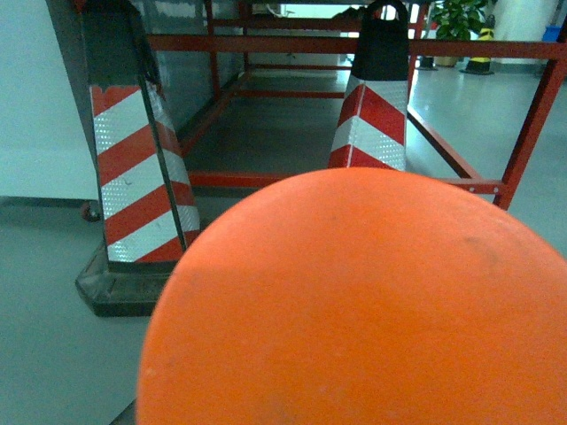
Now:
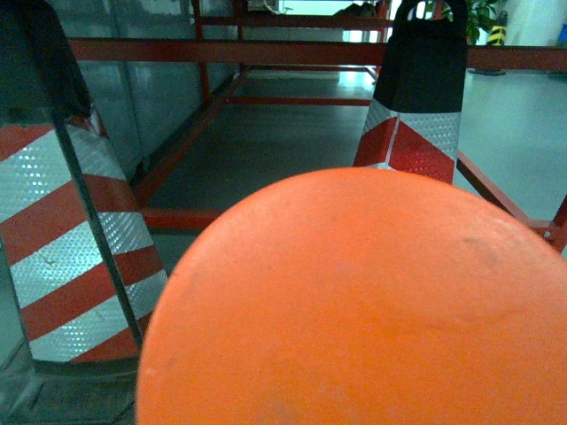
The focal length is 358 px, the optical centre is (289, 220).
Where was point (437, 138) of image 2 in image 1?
[391, 98]
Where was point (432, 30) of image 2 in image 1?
[386, 26]
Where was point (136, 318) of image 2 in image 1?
[183, 231]
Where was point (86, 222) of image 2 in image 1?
[155, 154]
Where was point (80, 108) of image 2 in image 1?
[154, 77]
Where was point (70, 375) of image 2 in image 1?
[134, 274]
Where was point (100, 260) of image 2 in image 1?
[162, 183]
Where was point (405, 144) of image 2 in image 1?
[370, 103]
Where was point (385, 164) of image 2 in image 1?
[357, 116]
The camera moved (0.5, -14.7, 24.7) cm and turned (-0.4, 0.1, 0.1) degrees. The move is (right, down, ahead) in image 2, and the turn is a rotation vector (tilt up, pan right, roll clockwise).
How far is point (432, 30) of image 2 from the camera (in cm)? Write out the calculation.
Same point in image 1: (386, 26)
Lens distortion: small
Without the rotation = (386, 26) rotated by (0.4, -0.1, -0.1) degrees = (385, 23)
Parallax in x = 385 - 432 = -47 px
Pixels from centre = 385 - 289 = 96 px
Depth = (focal length * move right - pixels from centre * move ahead) / parallax = (358 * 0.5 - 96 * 24.7) / (-47) = (179 - 2371.2) / (-47) = -2192.2 / (-47) = 46.6 cm
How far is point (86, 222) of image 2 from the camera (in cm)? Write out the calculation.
Same point in image 1: (155, 154)
Lens distortion: small
Without the rotation = (155, 154) rotated by (0.4, -0.1, -0.1) degrees = (154, 152)
Parallax in y = 152 - 222 = -70 px
Pixels from centre = 152 - 220 = -68 px
Depth = (focal length * move down - pixels from centre * move ahead) / parallax = (358 * (-14.7) - (-68) * 24.7) / (-70) = (-5262.6 - (-1679.6)) / (-70) = -3583 / (-70) = 51.2 cm
